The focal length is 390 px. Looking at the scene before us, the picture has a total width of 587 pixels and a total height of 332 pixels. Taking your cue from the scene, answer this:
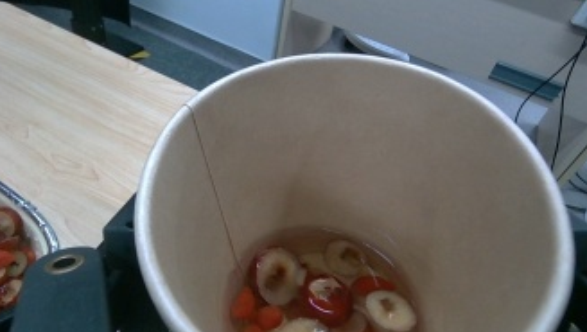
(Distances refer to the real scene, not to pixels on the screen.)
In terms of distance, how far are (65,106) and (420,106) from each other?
1.504ft

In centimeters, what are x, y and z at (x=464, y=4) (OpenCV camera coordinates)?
(54.4, -51.5, 122.3)

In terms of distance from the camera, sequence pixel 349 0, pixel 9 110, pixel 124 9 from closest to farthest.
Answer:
pixel 9 110, pixel 349 0, pixel 124 9

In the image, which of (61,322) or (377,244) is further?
(377,244)

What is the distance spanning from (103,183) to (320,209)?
0.990 ft

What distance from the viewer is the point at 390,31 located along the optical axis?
1.393m

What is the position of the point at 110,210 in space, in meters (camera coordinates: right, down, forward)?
(-0.165, 0.040, 0.351)

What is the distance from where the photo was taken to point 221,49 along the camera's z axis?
68.97 inches

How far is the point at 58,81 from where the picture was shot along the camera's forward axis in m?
0.475

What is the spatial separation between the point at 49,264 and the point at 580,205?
1.793m

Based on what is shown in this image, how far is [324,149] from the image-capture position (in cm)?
12.2

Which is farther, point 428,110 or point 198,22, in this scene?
point 198,22

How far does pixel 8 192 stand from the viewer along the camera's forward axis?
191 mm

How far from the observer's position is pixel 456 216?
3.82 inches

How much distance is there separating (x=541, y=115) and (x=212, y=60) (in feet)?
5.003

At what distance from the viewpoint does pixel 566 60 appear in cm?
117.3

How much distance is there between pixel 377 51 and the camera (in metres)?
1.944

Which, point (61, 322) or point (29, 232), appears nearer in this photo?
point (61, 322)

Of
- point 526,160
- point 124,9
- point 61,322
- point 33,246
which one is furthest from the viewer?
point 124,9

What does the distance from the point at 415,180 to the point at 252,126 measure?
4.9 centimetres

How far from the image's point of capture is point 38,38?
53.9cm

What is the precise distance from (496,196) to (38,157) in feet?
1.380

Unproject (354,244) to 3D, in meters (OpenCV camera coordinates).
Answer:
(0.022, 0.029, 0.144)
